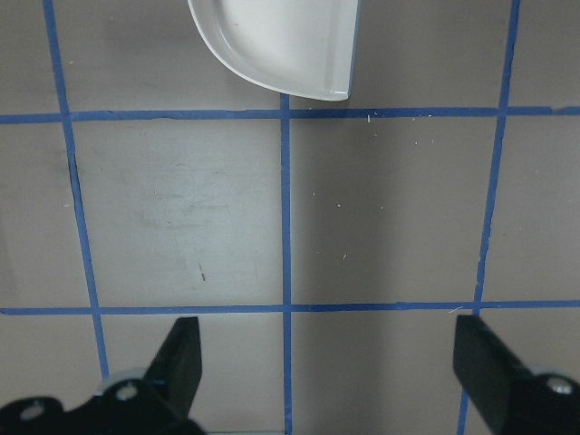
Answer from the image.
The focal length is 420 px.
need distance the surface at [507, 401] to the surface at [212, 161]
Answer in a sentence.
The surface at [212, 161] lies at a distance from the surface at [507, 401] of about 421 millimetres.
How far back from the lens is the surface at [78, 29]? Answer in a sentence.
The camera is separated from the surface at [78, 29] by 441 millimetres.
I want to know how far the dustpan is from the camera. Answer in a sentence. Write "can't see it" for anything that's not in the picture.
Along the camera's viewing axis, the dustpan is 444 millimetres out.
